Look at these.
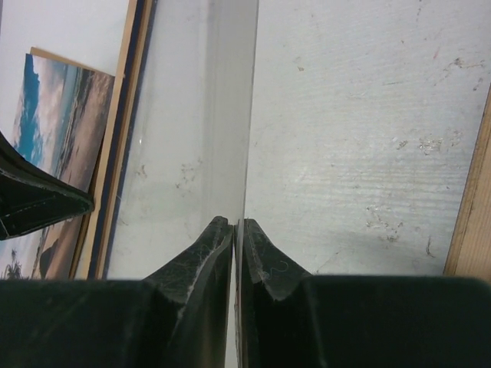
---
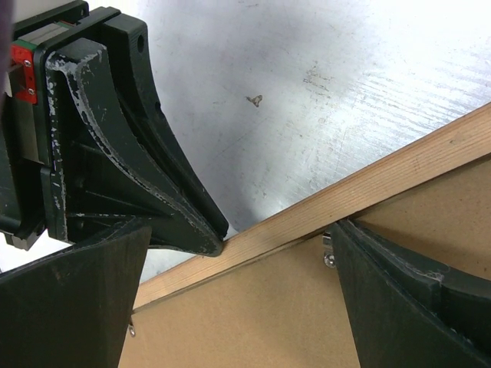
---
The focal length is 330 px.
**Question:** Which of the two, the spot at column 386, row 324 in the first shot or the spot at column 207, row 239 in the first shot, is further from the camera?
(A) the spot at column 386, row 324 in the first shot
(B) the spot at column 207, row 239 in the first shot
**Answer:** B

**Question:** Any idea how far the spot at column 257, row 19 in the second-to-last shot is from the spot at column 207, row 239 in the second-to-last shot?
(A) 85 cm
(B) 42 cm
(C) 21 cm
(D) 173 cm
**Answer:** C

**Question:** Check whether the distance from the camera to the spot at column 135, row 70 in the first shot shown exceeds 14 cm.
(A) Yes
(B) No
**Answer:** A

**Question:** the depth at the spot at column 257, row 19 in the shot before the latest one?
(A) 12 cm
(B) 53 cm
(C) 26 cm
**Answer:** C

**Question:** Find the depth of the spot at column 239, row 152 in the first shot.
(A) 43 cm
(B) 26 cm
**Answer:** B

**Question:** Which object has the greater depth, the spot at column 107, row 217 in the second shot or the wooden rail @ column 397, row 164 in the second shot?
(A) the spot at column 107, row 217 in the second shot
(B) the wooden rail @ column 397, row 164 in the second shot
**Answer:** A

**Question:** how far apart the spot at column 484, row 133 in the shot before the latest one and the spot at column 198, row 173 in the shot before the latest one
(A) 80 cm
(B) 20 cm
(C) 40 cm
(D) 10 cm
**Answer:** B

